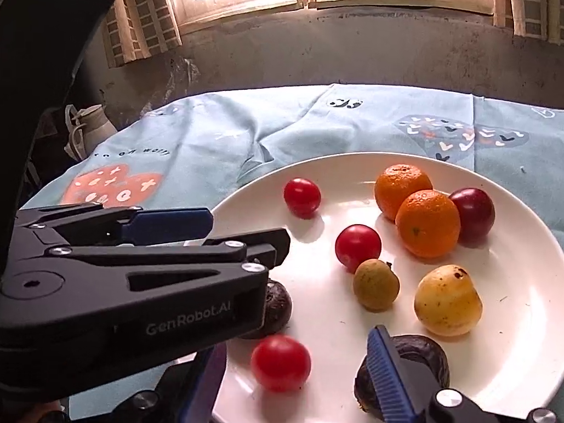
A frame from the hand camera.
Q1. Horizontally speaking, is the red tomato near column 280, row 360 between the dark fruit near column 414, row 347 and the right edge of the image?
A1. no

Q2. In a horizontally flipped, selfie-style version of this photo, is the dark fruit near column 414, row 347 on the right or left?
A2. left

